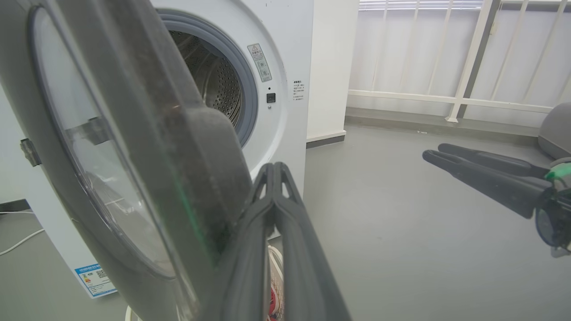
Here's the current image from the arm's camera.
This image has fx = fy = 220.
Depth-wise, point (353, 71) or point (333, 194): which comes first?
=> Point (333, 194).
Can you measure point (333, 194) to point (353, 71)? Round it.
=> 1.3 m.
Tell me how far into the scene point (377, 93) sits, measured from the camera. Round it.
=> 1.8 m.
